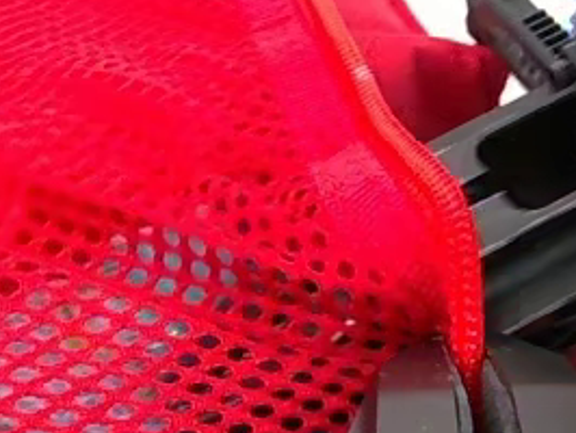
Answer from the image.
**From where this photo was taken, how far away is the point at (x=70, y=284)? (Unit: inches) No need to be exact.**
5 inches

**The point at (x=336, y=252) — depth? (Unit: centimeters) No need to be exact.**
11 centimeters

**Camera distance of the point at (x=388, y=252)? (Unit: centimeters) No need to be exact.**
11 centimeters

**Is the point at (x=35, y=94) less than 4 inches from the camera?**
no

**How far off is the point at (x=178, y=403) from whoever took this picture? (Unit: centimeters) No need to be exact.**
11 centimeters

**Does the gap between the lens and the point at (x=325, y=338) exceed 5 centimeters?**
yes

